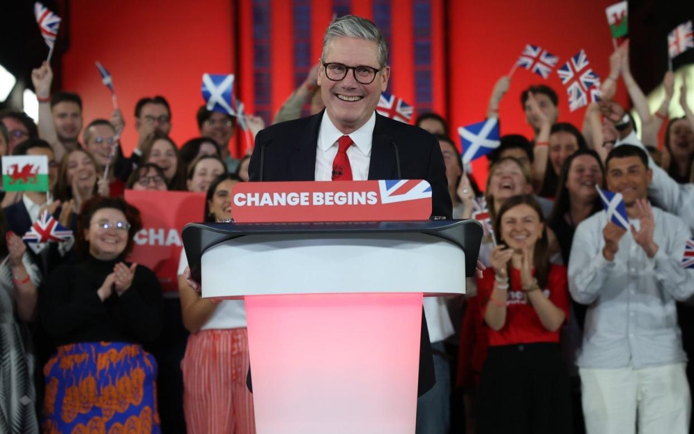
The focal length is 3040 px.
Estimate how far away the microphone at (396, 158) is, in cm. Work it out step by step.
Edge pixels: (394, 142), (399, 180)
Physical span parallel to the image plane: about 7.9 cm
Span in the image = sqrt((399 - 394)^2 + (180 - 142)^2) = 38 px
Distance = focal length * physical span / span in the image = 3040 * 7.9 / 38 = 632.0 cm
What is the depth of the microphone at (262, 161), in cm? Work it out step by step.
Edge pixels: (263, 145), (261, 181)
Physical span parallel to the image plane: about 7.6 cm
Span in the image = sqrt((263 - 261)^2 + (181 - 145)^2) = 36 px
Distance = focal length * physical span / span in the image = 3040 * 7.6 / 36 = 641.8 cm
